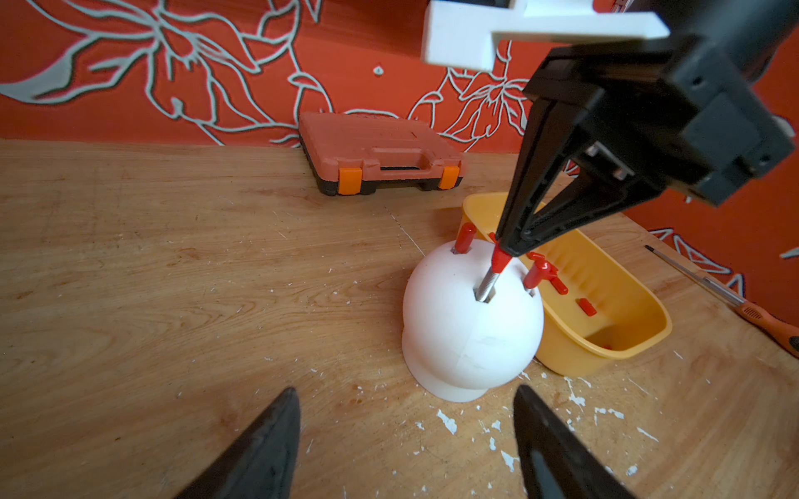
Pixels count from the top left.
**is the gripper right of the white dome
Return a boolean.**
False

**If the gripper were to line up with the orange tool case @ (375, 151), would it shift left or right? Tell me briefly.**
Left for the orange tool case.

**Is the gripper going to be short of the orange tool case even after moving 80 cm in the direction it points? Return a boolean.**
False

